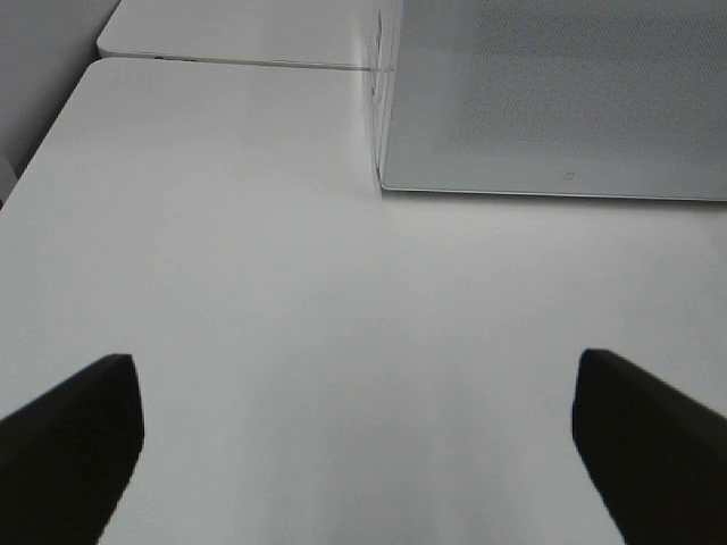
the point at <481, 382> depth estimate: 393mm
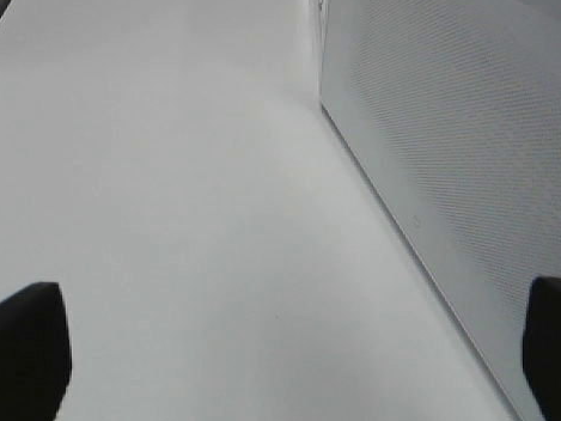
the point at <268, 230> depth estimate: 436mm
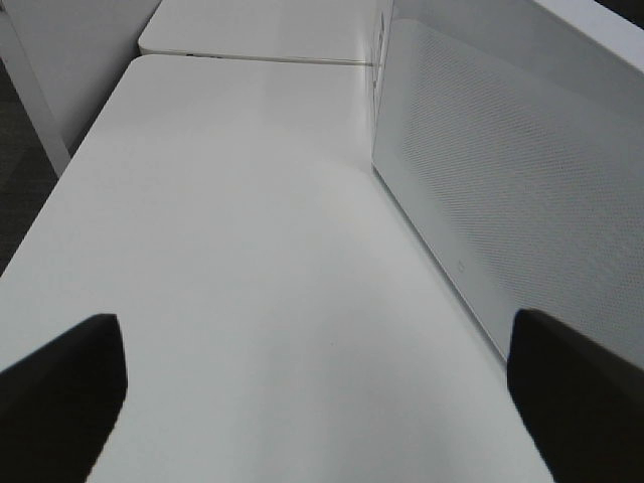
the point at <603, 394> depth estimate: 87mm
